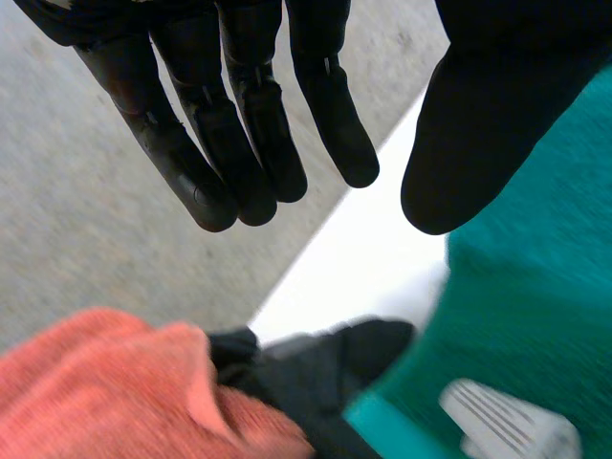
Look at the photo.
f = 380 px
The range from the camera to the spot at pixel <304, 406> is 191 millimetres.
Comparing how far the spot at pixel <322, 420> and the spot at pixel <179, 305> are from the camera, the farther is the spot at pixel <179, 305>.
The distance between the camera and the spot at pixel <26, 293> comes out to 440 millimetres.
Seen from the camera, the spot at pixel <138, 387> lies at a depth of 137 millimetres.
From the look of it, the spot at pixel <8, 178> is 428 millimetres from the camera.
